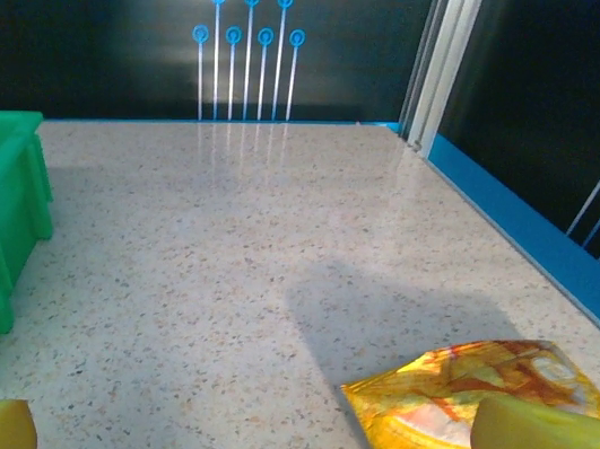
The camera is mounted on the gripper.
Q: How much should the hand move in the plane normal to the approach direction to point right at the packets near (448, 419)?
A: right: 3.2 inches, then down: 2.7 inches
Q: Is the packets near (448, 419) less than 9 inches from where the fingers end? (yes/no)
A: yes
